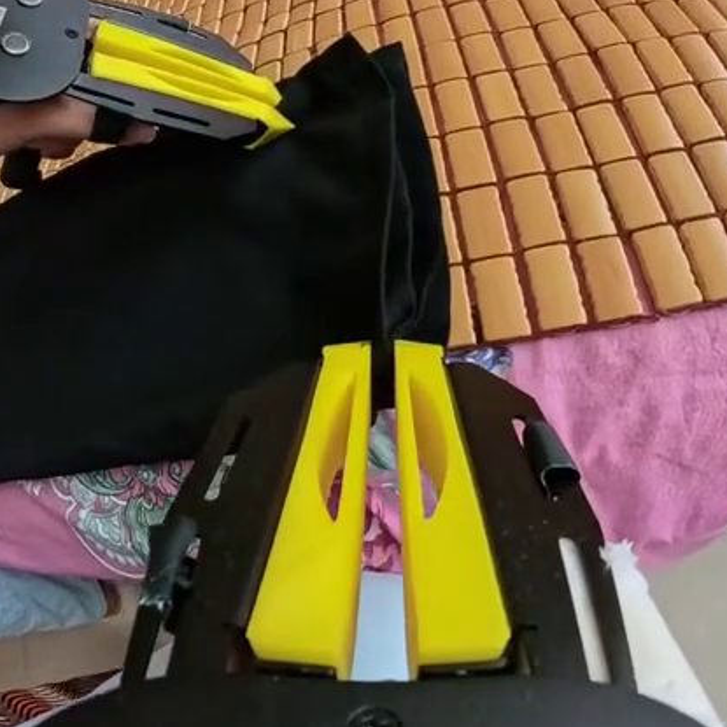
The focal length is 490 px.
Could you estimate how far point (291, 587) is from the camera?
0.07 meters

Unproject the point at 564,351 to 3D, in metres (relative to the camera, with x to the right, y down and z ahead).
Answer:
(0.091, -0.005, 0.210)

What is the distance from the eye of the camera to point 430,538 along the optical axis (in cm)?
7.3

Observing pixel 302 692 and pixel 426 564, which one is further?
pixel 426 564

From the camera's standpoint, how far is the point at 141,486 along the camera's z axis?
26.8 cm

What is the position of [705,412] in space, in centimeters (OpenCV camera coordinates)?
(15.1, 2.3, 18.6)

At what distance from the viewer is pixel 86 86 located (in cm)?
16.4

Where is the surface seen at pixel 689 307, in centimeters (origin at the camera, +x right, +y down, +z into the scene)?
(14.9, -2.5, 19.4)

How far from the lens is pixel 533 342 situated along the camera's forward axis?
216 millimetres

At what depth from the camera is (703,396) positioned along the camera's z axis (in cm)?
18.7

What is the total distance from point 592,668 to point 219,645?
0.05 metres

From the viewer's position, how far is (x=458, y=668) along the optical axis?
0.06m

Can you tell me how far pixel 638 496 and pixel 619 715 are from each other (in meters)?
0.18

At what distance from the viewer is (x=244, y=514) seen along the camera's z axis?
0.08 metres

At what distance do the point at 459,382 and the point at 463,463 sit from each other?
0.02 m

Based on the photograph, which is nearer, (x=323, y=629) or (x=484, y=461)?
(x=323, y=629)

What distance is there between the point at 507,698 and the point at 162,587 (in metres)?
0.05

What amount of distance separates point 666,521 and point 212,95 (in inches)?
11.64

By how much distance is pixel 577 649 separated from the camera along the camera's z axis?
0.06m

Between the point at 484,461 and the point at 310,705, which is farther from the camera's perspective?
the point at 484,461
